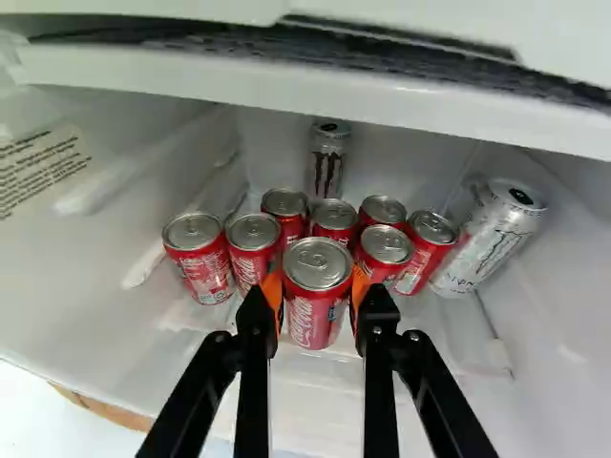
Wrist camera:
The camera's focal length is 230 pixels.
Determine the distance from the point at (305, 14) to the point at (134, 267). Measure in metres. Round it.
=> Approximately 0.23m.
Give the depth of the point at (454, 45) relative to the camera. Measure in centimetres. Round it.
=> 7cm.
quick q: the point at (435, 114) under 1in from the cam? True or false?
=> false
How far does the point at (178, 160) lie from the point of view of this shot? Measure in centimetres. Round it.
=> 23cm.
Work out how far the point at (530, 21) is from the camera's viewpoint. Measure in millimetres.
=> That's 65mm.
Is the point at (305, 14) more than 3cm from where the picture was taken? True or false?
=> true
